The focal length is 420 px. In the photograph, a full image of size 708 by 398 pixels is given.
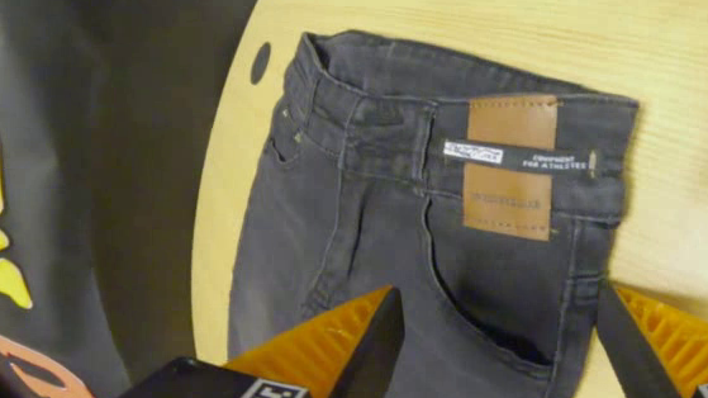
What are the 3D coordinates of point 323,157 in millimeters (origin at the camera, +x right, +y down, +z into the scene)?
(-22, -31, 286)

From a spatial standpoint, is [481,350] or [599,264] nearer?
[599,264]

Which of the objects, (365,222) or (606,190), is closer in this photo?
(606,190)

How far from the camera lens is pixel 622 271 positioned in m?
0.129

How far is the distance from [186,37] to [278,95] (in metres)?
0.258

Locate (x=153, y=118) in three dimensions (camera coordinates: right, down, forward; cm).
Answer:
(-31.1, -11.3, 55.3)

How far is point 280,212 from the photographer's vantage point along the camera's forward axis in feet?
1.121

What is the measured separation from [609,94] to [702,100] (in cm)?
3.8

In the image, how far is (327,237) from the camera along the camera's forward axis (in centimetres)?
28.1

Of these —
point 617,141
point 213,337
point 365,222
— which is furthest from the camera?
point 213,337

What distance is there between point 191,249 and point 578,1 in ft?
2.249

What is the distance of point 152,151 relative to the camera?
0.573 metres

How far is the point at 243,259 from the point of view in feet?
1.349

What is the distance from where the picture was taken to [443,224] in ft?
0.654

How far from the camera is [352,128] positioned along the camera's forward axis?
0.254 metres

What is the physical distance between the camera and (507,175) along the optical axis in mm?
167

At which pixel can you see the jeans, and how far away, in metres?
[435, 232], 0.204 metres

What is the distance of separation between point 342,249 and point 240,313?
0.735 ft

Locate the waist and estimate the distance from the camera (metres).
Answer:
(460, 113), 0.190 metres
